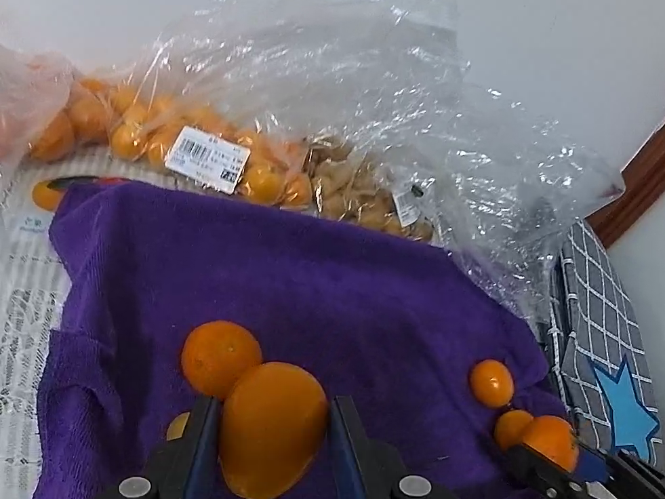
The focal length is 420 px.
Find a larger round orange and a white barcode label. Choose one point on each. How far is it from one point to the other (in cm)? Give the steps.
Larger round orange: at (220, 350), depth ≈ 19.4 cm
White barcode label: at (198, 154), depth ≈ 29.9 cm
Gap across the image ≈ 13.8 cm
Depth gap = 29.9 - 19.4 = 10.5 cm
Total distance = √(gap across the image² + depth gap²) = √(13.8² + 10.5²) = 17.3 cm
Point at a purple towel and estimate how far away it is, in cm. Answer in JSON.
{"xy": [375, 312], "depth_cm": 29.3}
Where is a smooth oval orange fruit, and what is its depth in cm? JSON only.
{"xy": [273, 423], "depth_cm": 10.8}
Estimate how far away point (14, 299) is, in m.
0.200
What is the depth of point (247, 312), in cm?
25.3
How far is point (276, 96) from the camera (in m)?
0.318
